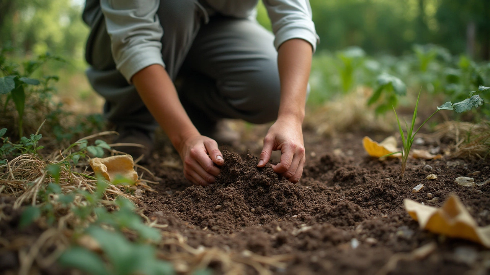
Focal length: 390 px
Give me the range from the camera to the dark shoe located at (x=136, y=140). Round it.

around 34 inches

